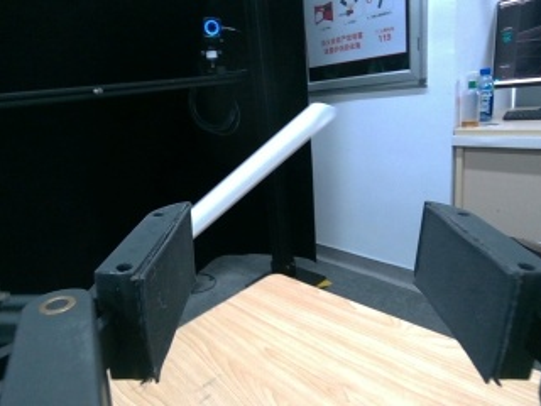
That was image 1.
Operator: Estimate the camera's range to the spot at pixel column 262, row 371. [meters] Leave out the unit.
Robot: 0.52
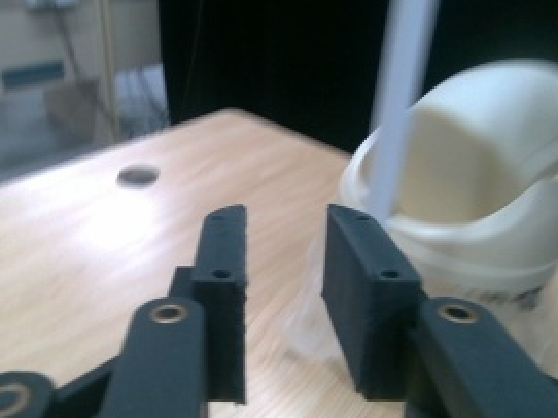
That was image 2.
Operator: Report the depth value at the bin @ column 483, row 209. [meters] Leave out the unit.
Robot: 0.26
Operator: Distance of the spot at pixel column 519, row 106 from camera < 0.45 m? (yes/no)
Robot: yes
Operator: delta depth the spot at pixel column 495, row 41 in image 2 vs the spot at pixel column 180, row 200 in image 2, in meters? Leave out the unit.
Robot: 0.49
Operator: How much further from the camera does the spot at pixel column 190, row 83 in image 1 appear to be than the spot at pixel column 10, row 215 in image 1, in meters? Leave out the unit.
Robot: 0.26
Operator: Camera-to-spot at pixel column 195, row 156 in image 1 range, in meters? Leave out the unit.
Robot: 1.68
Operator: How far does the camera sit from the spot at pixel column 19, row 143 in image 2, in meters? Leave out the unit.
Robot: 1.76
